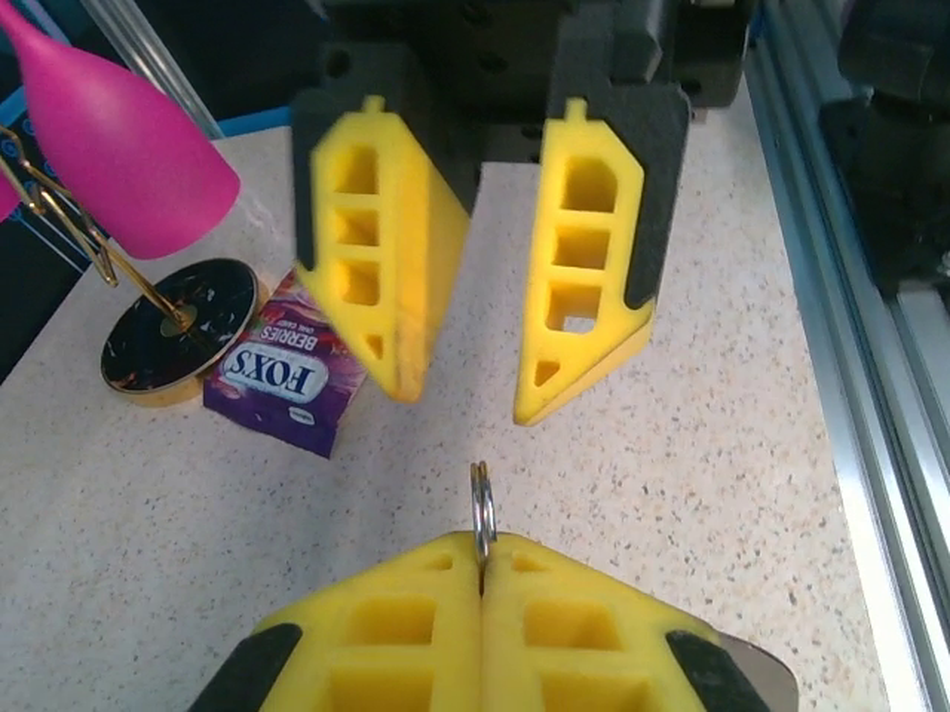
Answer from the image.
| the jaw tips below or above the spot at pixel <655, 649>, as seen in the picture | above |
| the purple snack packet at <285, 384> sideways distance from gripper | 14.3 cm to the left |
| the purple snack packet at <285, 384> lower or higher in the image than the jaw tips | higher |
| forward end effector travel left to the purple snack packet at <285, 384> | 29.0 cm |
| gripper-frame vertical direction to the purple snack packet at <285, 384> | down |
